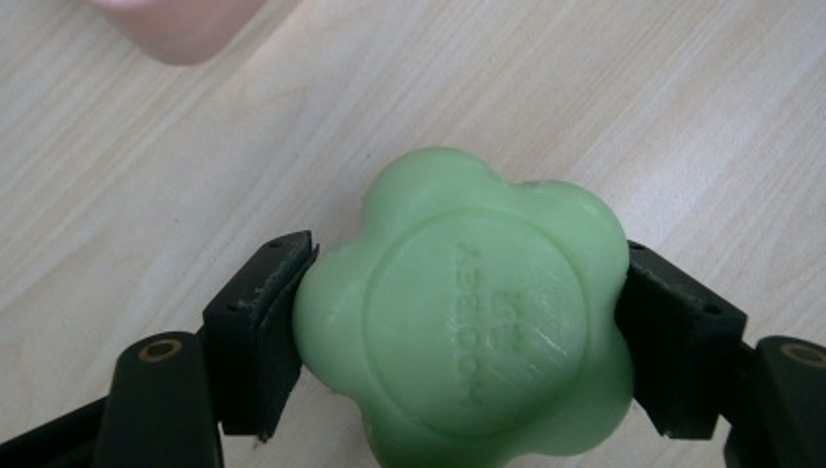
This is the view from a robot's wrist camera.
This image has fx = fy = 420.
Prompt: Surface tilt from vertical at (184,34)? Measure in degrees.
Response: 5 degrees

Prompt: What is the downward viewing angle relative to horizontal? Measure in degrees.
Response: 88 degrees

